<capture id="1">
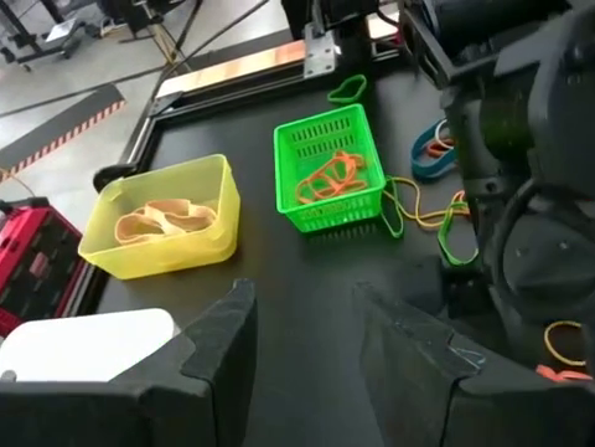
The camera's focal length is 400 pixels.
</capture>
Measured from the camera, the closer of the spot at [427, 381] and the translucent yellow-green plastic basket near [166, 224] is the spot at [427, 381].
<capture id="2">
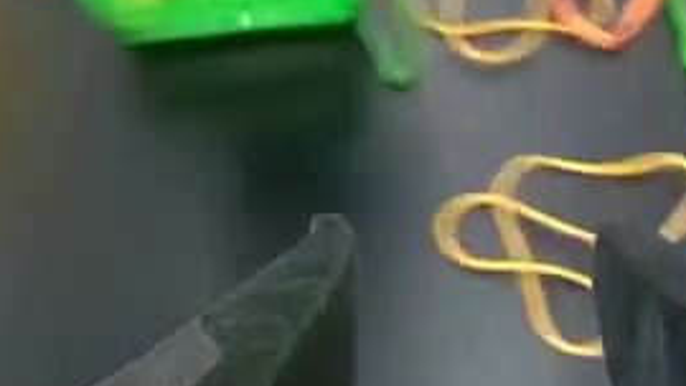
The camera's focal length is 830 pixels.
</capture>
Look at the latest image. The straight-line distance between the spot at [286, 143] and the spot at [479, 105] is 7.4 centimeters.
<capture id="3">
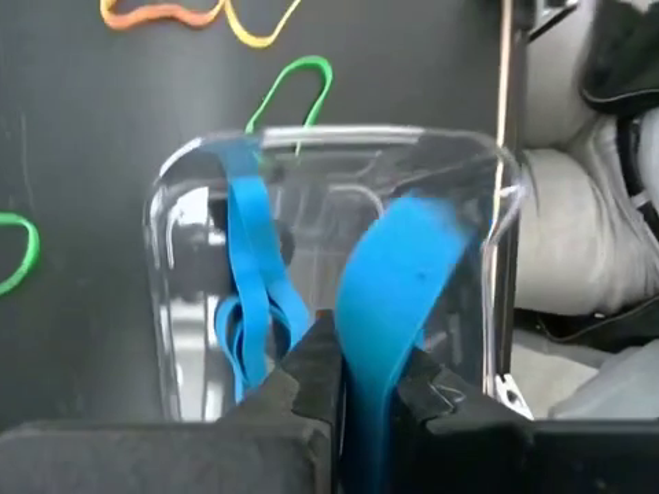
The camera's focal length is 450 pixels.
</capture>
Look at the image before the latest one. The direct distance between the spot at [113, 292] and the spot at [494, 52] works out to 16.6 centimeters.
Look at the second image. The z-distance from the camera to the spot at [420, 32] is 32.5 centimeters.
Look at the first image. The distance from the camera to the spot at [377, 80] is 61.9 centimeters.
